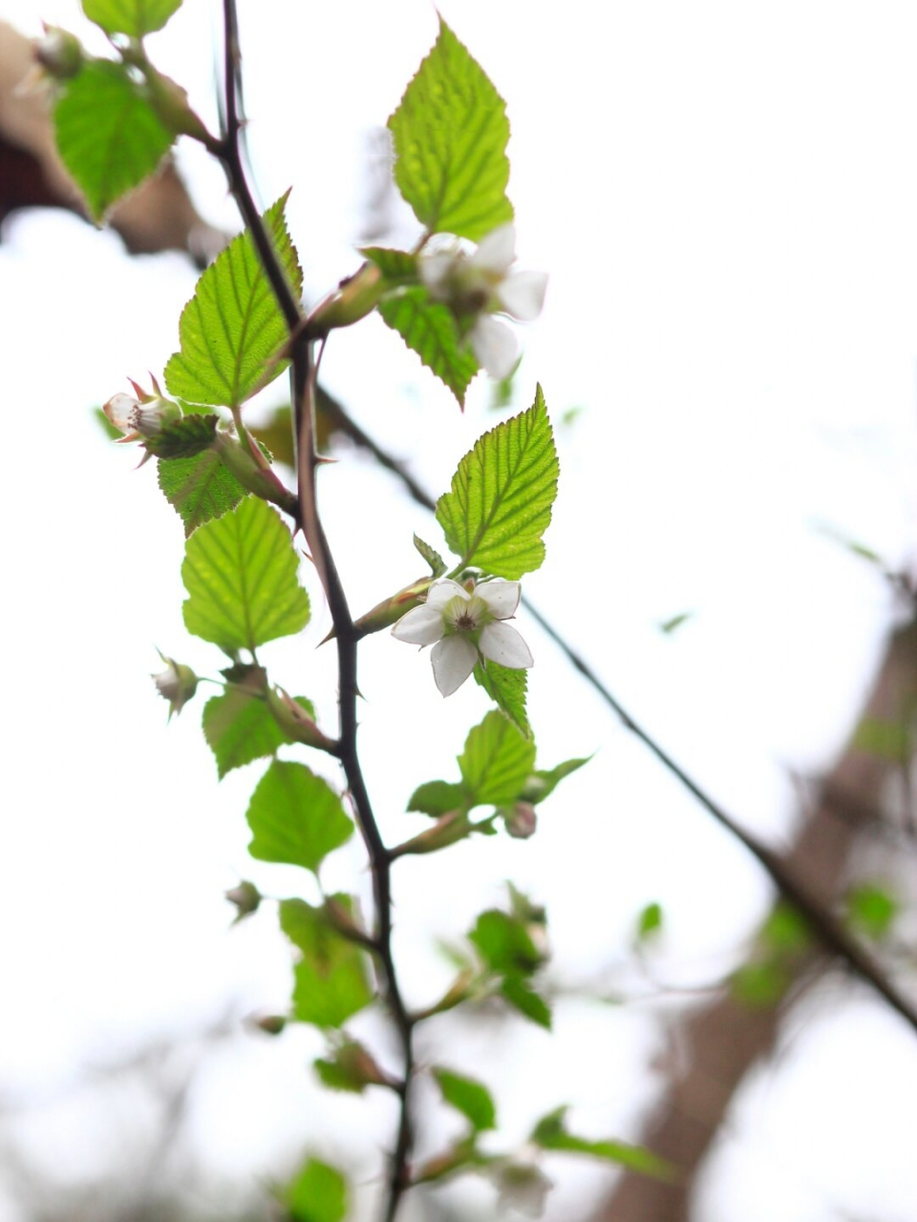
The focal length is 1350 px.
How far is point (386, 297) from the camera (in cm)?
26.1
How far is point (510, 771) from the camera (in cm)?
33.8
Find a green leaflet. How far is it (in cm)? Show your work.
Pixel: (453, 143)
Edge pixels: (440, 18), (462, 236)
Span in pixels = √((462 - 440)² + (236 - 18)²) = 219 px
Real span ≈ 4.2 cm
Distance from the camera = focal length × real span / span in pixels = 1350 × 4.2 / 219 = 25.9 cm
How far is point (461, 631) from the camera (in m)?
0.30
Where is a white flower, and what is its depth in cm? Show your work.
Pixel: (487, 295)
Edge pixels: (463, 251), (511, 370)
Span in pixels = √((511 - 463)² + (370 - 251)²) = 128 px
Real span ≈ 2.5 cm
Distance from the camera = focal length × real span / span in pixels = 1350 × 2.5 / 128 = 26.4 cm
